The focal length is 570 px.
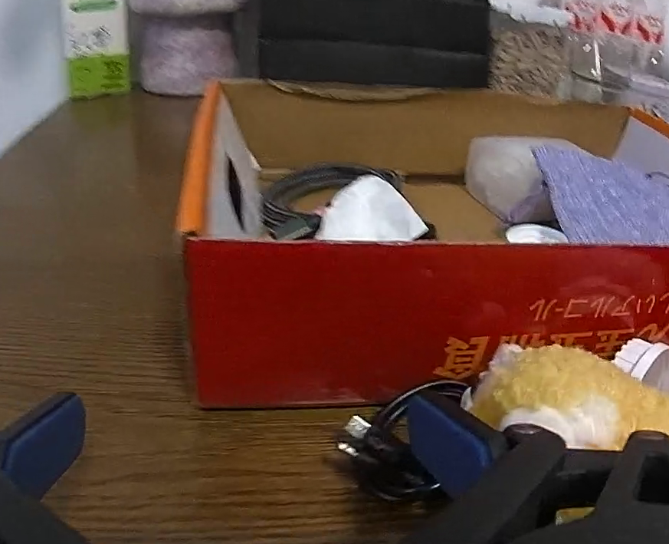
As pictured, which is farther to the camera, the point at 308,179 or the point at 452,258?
the point at 308,179

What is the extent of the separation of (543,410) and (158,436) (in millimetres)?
132

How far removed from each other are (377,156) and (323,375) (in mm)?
236

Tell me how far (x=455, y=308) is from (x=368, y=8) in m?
0.483

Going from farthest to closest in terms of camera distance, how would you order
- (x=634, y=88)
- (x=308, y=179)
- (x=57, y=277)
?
(x=634, y=88), (x=308, y=179), (x=57, y=277)

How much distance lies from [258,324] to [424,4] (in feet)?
1.673

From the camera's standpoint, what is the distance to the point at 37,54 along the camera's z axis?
2.149 ft

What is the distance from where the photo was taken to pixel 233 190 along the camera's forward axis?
0.887ft

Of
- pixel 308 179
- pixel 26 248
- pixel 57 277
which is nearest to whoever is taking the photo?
pixel 57 277

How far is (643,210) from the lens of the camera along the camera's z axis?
0.308 m

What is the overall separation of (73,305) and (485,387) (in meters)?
0.195

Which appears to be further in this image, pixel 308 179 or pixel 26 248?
pixel 308 179

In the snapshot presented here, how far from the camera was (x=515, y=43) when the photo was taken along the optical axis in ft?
1.989

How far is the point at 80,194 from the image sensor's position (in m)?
0.365

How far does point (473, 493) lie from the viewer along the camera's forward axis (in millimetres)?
81

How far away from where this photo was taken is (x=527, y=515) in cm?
8.0

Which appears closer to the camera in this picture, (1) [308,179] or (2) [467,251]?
(2) [467,251]

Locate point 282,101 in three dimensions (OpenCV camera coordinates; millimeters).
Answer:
(-33, -114, 371)

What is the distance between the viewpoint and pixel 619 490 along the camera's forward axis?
0.079 metres

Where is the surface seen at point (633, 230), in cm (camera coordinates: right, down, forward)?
(17.5, -2.2, 30.0)

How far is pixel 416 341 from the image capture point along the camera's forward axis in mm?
195

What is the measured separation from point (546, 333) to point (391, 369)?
5.9 centimetres

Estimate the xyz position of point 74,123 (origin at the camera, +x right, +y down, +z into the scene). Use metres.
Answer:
(-0.252, -0.147, 0.508)
